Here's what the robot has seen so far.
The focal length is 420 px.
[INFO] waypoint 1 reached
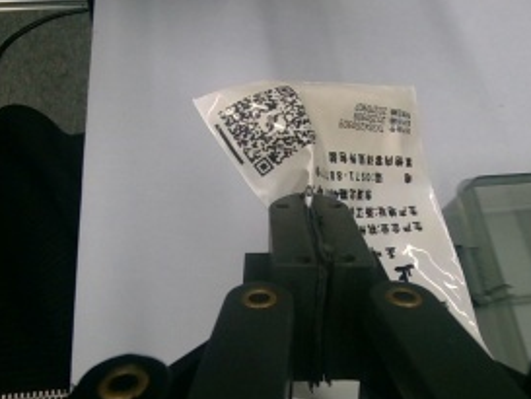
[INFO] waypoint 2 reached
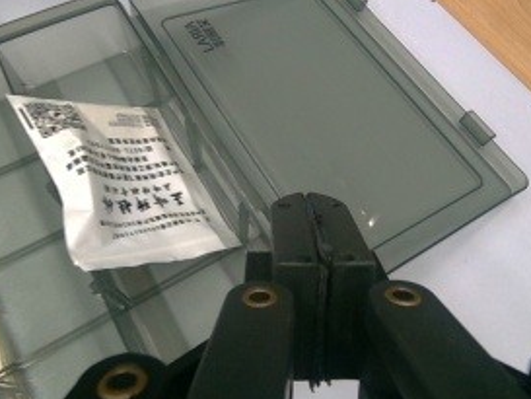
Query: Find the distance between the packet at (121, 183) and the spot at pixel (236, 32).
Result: ~13.4 cm
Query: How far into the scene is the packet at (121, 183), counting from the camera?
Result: ~18.9 cm
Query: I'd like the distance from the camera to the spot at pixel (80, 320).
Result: ~18.8 cm
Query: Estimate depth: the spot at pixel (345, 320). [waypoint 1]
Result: ~7.8 cm
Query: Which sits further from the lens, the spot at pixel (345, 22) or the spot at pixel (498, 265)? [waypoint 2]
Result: The spot at pixel (345, 22)
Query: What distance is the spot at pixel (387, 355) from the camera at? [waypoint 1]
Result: ~6.3 cm
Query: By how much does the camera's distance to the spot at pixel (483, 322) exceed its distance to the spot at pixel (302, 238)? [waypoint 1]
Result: ~11.4 cm
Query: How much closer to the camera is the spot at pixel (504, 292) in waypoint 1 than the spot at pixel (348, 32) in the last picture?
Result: 11.1 cm
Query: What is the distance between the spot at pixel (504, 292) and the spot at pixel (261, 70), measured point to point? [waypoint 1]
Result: ~16.9 cm
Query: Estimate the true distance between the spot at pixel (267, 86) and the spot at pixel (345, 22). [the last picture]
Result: ~7.5 cm
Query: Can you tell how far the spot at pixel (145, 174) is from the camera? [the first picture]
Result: ~21.7 cm
